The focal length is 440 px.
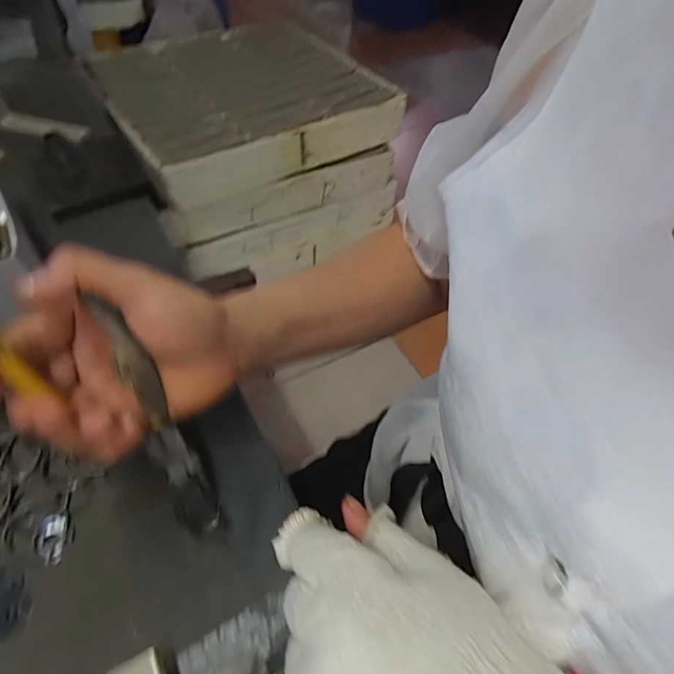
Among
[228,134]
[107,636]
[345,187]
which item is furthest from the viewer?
[345,187]

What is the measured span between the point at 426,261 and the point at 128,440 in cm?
23.0

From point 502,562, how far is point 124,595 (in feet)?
0.676

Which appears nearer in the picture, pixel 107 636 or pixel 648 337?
pixel 648 337

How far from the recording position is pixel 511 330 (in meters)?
0.193

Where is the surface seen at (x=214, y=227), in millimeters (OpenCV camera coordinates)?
(-231, -206, 822)

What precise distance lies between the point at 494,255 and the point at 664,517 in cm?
12.2

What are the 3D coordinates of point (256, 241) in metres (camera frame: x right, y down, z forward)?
(-0.165, -0.196, 0.896)

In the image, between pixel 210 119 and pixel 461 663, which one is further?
pixel 210 119

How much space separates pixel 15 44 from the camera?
2.103ft

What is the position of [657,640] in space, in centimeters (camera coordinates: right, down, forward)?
(10.7, 10.1, 14.5)

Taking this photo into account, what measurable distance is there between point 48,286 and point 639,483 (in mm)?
253

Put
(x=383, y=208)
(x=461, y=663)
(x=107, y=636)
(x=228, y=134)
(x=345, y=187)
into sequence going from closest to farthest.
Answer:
(x=461, y=663)
(x=107, y=636)
(x=228, y=134)
(x=345, y=187)
(x=383, y=208)

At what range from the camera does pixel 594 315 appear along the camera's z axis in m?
0.175

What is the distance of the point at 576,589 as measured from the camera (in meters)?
0.167

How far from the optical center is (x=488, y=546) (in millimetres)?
208

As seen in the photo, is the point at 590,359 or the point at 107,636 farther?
the point at 107,636

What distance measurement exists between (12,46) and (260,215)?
43.3cm

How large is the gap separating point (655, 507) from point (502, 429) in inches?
2.32

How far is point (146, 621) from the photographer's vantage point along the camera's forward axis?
0.786 ft

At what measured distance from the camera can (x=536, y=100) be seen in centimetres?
21.5

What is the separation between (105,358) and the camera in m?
0.227

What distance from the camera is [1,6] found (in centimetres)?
63.0
